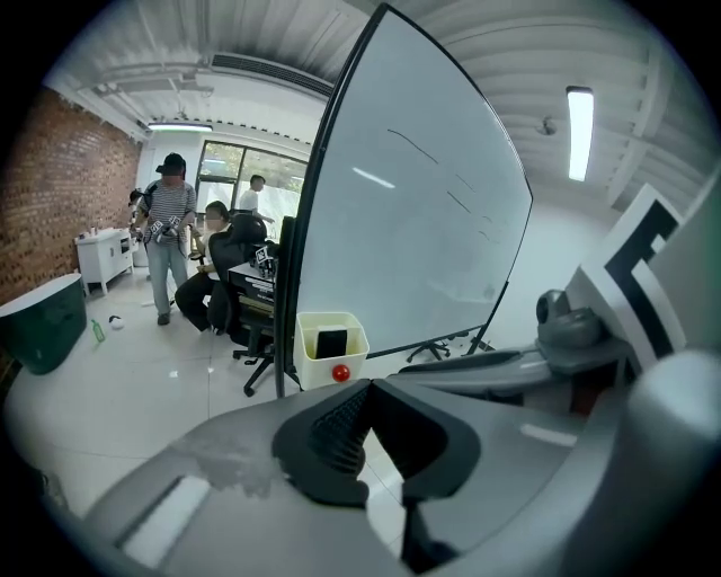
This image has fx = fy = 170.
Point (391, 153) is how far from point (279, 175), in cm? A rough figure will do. 378 cm
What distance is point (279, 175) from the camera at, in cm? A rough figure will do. 291 cm
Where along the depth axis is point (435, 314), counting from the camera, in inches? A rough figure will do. 22 in
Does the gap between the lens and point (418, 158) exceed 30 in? no
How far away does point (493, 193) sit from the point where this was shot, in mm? 474 mm
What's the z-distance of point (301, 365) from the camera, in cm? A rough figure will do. 28 cm
